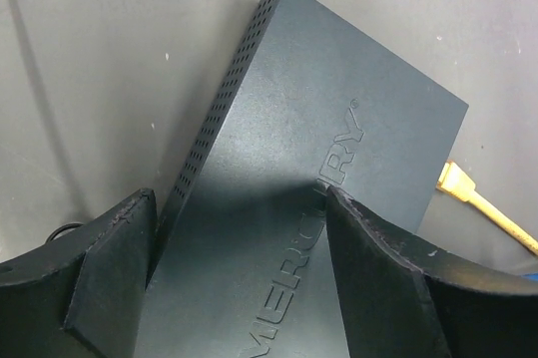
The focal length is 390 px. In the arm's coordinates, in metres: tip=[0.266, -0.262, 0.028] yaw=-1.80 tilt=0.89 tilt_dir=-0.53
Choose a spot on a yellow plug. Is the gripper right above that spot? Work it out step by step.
Yellow plug: at (454, 181)
Spot straight below the gripper: (241, 198)
Error right in the image ≈ 0.112 m
Error up in the image ≈ 0.001 m
Image right, in the arm's axes = (cos(yaw), sin(yaw)) = (cos(-1.80), sin(-1.80)) = (-0.227, -0.974)
Image up, in the arm's axes = (-sin(yaw), cos(yaw)) = (0.974, -0.227)
Move = error right × image right + error up × image up = 0.112 × (-0.227, -0.974) + 0.001 × (0.974, -0.227) = (-0.024, -0.109) m
Target = tip + move = (0.266, -0.262) + (-0.024, -0.109) = (0.242, -0.371) m
Length of the move = √((-0.024)² + (-0.109)²) = 0.112 m
Lined up (within 0.02 m)? 0.112 ≥ 0.02, so no
